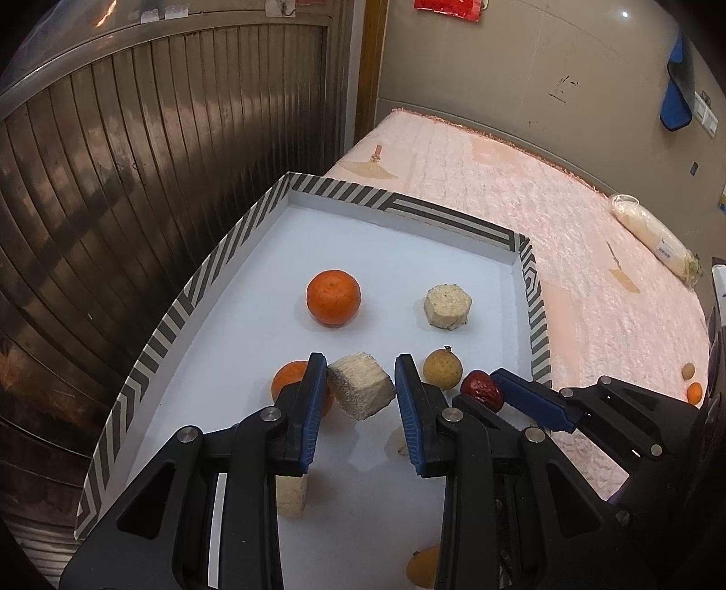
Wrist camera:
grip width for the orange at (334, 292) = 33 mm.
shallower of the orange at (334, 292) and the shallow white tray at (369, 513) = The shallow white tray.
